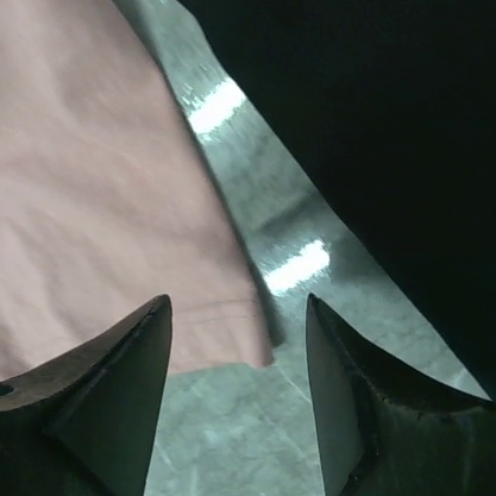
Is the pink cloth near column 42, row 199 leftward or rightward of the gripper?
Left
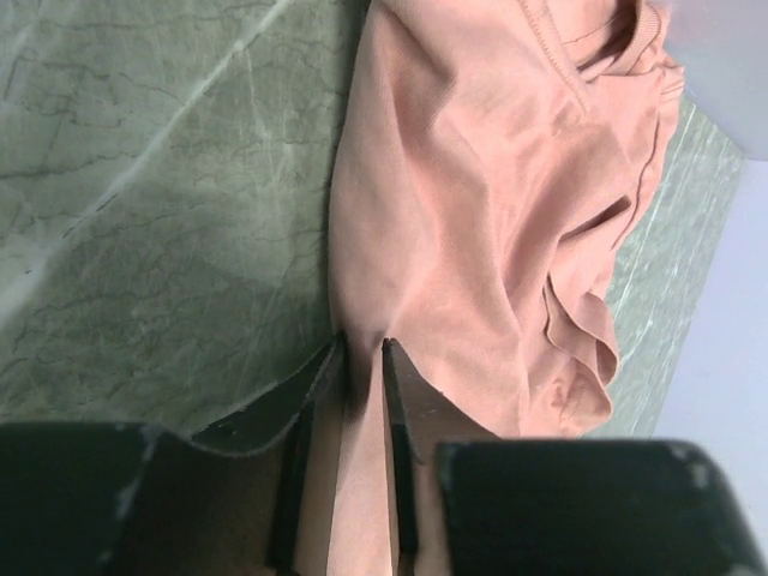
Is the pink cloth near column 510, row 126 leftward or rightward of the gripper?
Right
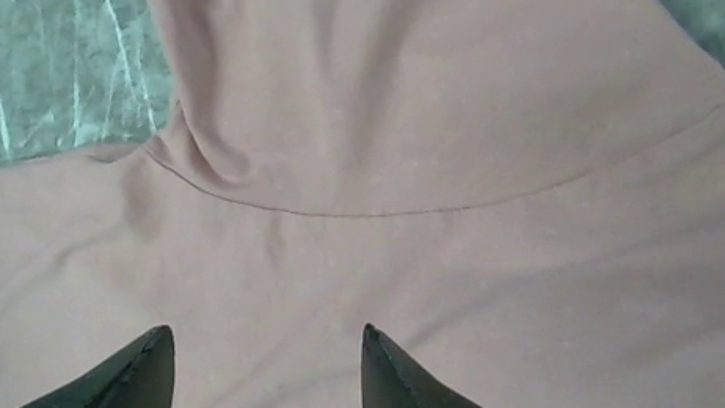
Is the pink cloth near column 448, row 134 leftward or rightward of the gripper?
Right
